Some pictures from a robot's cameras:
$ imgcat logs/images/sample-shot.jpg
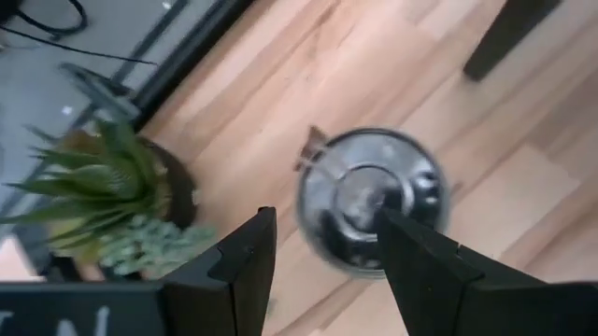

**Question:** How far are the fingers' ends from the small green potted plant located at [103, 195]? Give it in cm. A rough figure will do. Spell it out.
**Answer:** Fifteen centimetres

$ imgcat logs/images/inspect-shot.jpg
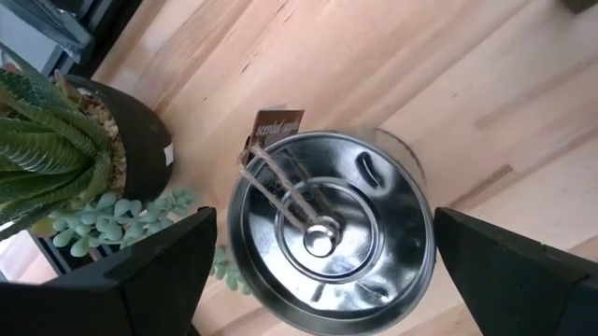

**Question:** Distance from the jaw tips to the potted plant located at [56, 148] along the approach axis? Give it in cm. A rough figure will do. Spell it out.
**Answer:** Three centimetres

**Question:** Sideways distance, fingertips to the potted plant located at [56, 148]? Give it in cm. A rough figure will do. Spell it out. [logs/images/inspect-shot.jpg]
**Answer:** Left twelve centimetres

